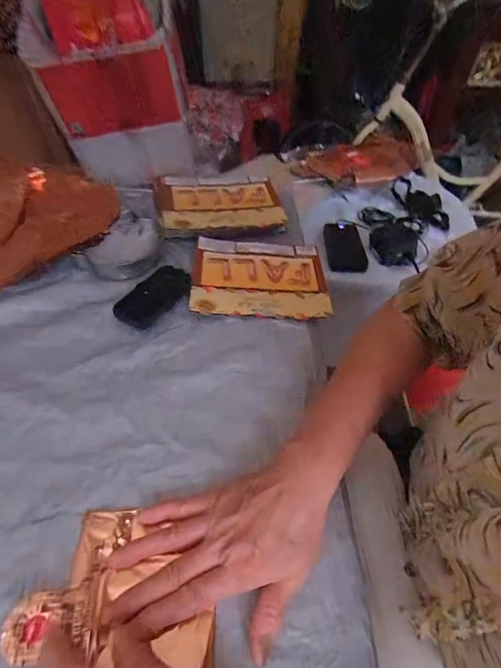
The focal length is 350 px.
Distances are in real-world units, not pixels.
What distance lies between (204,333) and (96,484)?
0.656 feet

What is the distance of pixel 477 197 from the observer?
1.537 meters

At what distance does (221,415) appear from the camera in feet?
1.248

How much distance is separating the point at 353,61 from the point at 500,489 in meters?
1.320

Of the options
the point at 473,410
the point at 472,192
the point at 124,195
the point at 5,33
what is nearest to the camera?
the point at 473,410

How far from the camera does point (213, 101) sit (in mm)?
1303

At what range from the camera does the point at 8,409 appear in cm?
36.5

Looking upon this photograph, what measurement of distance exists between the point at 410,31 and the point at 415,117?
0.297 meters

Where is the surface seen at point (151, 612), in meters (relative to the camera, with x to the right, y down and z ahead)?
(-0.072, 0.202, 0.254)

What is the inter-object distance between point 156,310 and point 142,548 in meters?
0.268

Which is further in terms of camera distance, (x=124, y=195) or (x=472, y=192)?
(x=472, y=192)

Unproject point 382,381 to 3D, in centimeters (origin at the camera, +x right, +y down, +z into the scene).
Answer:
(13.2, 4.7, 35.0)

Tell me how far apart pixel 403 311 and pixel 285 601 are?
0.274 m

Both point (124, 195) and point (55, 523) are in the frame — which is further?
point (124, 195)

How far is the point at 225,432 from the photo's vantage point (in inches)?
14.45

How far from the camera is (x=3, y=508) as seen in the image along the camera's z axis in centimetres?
30.6

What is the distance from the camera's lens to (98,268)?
493 millimetres

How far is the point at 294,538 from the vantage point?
272 mm

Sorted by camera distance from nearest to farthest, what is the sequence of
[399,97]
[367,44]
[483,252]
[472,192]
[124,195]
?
[483,252] < [124,195] < [367,44] < [399,97] < [472,192]

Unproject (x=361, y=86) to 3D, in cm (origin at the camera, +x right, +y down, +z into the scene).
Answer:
(37.6, -83.6, 118.3)

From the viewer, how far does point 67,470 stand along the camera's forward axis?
12.97 inches

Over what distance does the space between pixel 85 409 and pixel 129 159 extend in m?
0.995

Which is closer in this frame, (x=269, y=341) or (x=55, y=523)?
(x=55, y=523)
